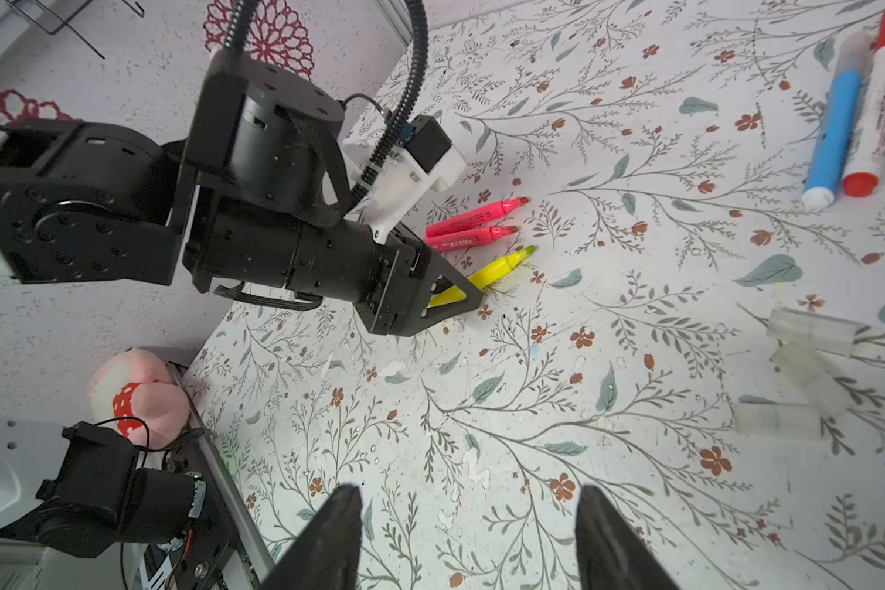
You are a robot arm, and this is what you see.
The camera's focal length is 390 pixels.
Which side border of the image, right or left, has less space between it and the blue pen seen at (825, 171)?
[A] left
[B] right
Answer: B
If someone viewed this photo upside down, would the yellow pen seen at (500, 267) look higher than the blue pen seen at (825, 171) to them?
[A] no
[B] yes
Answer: B
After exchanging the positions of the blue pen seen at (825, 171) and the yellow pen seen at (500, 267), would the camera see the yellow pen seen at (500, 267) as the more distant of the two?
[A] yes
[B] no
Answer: B
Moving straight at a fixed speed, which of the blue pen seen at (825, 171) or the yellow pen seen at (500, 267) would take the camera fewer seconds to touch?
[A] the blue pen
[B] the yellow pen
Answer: A
